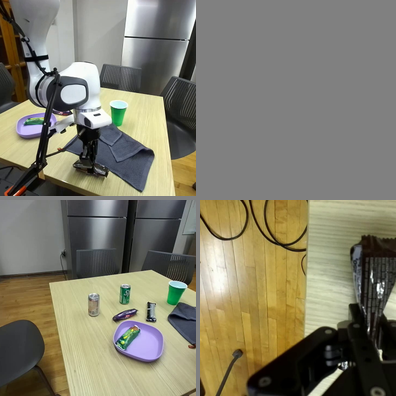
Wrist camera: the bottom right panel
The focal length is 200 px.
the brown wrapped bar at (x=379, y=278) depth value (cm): 11.9
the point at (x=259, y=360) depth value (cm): 152.5
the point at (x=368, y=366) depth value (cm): 7.9
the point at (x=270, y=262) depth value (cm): 108.4
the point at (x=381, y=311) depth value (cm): 12.9
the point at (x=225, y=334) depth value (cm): 151.9
